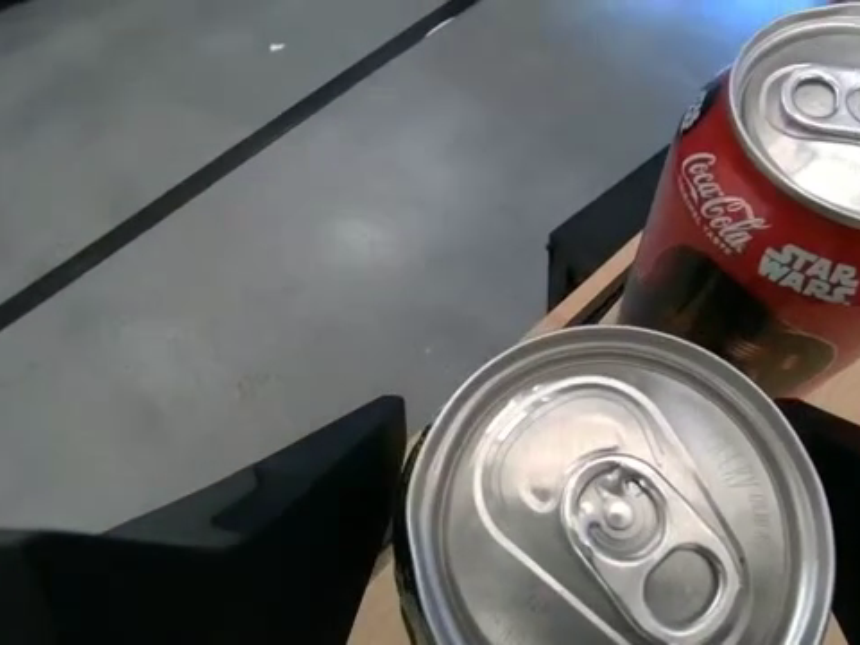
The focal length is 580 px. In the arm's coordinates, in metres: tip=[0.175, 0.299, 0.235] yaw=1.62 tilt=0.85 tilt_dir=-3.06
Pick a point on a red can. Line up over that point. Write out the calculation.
Red can: at (817, 197)
Spot straight below the gripper: (569, 429)
Gap right in the picture ≈ 0.041 m
Gap up in the picture ≈ 0.029 m
Picture right, in the arm's axes = (cos(yaw), sin(yaw)) = (cos(1.62), sin(1.62)) = (-0.049, 0.999)
Picture up, in the arm's axes = (-sin(yaw), cos(yaw)) = (-0.999, -0.049)
Move = gap right * picture right + gap up * picture up = 0.041 * (-0.049, 0.999) + 0.029 * (-0.999, -0.049) = (-0.031, 0.040) m
New position = tip + move = (0.175, 0.299) + (-0.031, 0.040) = (0.144, 0.339) m
Distance to move = sqrt((-0.031)^2 + 0.040^2) = 0.051 m
Already lined up (within 0.02 m)? 0.051 >= 0.02, so no
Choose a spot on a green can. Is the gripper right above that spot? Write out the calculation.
Green can: at (619, 484)
Spot straight below the gripper: (569, 429)
Gap right in the picture ≈ 0.003 m
Gap up in the picture ≈ -0.019 m
Picture right, in the arm's axes = (cos(yaw), sin(yaw)) = (cos(1.62), sin(1.62)) = (-0.049, 0.999)
Picture up, in the arm's axes = (-sin(yaw), cos(yaw)) = (-0.999, -0.049)
Move = gap right * picture right + gap up * picture up = 0.003 * (-0.049, 0.999) + (-0.019) * (-0.999, -0.049) = (0.019, 0.004) m
New position = tip + move = (0.175, 0.299) + (0.019, 0.004) = (0.194, 0.303) m
Distance to move = sqrt(0.019^2 + 0.004^2) = 0.019 m
Lined up (within 0.02 m)? 0.019 < 0.02, so yes
